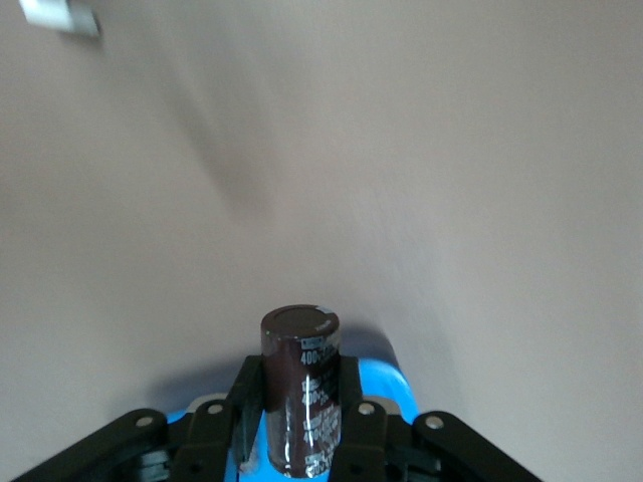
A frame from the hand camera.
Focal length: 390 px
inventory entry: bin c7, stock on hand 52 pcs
Estimate depth: the point at (38,337). Measure in inches. Answer: 12
Estimate how far from the lens the dark brown electrolytic capacitor at (298,397) is. Measure in inches. Answer: 6
Between the point at (627,332) and the point at (13,160), what's closest to the camera? Answer: point at (13,160)
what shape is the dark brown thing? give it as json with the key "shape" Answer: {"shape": "cylinder"}
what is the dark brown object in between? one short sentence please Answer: it's between the two black gripper fingers.
Now find how far the dark brown electrolytic capacitor at (298,397) is from the point at (19,402). Measure in inches. Answer: 13
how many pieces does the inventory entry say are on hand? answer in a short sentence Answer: the entry says there are 52 pcs on hand.
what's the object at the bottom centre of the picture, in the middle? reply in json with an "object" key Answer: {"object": "electrolytic capacitor"}
